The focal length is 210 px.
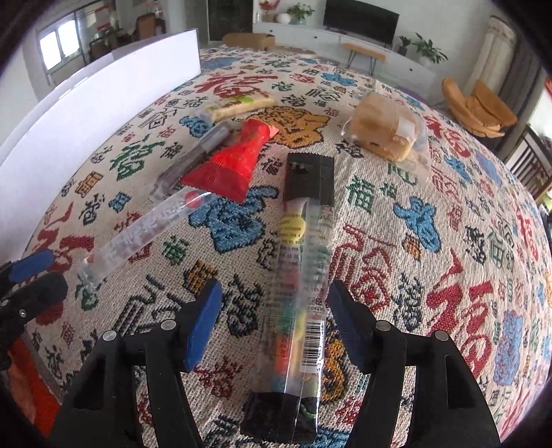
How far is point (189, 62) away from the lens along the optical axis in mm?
268

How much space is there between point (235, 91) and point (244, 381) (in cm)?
33.8

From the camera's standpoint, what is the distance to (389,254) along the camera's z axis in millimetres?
146

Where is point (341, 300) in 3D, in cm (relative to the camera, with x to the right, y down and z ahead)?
(3.2, 3.4, 9.2)

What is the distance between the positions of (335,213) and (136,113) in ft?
1.01

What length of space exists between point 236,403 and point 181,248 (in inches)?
4.37

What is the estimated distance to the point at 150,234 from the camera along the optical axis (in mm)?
132

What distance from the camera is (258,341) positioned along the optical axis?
114mm

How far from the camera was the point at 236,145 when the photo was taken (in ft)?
0.48

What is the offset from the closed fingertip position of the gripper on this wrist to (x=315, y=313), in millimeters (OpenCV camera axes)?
(23, 13, -13)

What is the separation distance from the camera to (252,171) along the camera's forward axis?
143mm

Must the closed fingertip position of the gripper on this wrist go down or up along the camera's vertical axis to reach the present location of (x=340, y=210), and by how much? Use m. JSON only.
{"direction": "up", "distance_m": 0.050}

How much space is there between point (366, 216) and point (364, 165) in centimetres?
6.0

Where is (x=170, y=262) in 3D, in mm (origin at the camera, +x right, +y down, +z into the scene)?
(-72, 24, 136)

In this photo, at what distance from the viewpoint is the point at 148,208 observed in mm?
157

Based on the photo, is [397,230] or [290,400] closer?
[290,400]

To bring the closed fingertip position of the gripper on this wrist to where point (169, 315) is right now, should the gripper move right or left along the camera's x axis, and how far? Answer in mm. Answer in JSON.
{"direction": "left", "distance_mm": 68}

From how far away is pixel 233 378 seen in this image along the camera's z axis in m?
0.10

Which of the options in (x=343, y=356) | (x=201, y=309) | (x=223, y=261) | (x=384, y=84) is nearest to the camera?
(x=201, y=309)

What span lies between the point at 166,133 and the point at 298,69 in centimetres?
29.6

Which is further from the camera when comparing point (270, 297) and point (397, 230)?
point (397, 230)

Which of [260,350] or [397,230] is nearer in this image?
[260,350]

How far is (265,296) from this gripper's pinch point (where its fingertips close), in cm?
0.9

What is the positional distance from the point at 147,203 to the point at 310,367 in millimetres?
172

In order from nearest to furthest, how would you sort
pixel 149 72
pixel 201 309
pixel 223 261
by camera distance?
pixel 201 309, pixel 223 261, pixel 149 72

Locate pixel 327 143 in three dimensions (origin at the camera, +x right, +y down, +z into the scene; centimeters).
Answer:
(5.6, -8.9, 20.7)

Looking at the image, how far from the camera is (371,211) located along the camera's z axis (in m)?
0.17
